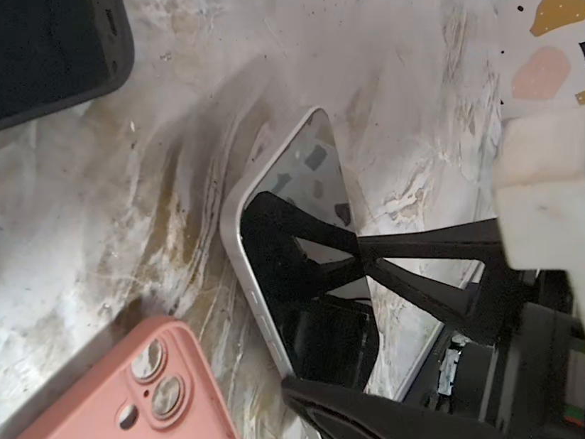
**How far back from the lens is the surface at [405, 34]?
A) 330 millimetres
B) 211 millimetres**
A

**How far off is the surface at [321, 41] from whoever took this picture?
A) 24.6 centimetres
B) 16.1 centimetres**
A

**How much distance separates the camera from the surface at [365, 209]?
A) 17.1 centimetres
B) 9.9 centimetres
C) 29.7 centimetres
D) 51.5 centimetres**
C

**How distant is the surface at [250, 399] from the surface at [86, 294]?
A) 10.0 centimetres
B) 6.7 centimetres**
A

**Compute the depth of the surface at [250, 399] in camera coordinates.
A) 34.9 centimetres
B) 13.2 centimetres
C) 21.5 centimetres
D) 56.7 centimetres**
C

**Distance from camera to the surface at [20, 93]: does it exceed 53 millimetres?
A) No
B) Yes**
B

